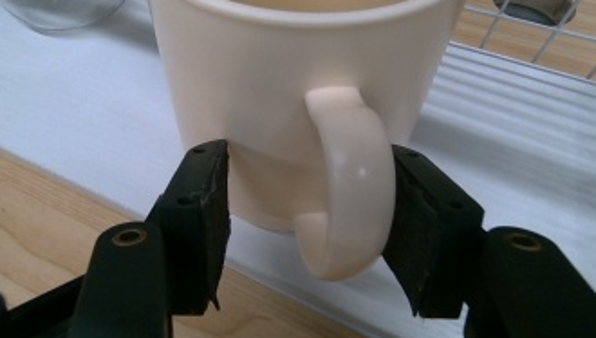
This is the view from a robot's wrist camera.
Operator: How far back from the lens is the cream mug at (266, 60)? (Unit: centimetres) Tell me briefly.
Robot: The depth of the cream mug at (266, 60) is 8 centimetres.
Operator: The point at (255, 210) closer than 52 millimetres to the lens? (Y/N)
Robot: N
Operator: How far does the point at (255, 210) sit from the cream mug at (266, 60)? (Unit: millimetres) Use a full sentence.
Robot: The direct distance between the cream mug at (266, 60) and the point at (255, 210) works out to 64 millimetres.
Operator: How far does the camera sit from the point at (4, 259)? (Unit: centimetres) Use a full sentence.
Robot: The z-distance from the camera to the point at (4, 259) is 15 centimetres.
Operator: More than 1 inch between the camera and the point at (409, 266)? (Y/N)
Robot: Y
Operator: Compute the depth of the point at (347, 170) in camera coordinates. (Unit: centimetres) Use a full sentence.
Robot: Along the camera's viewing axis, the point at (347, 170) is 7 centimetres out.
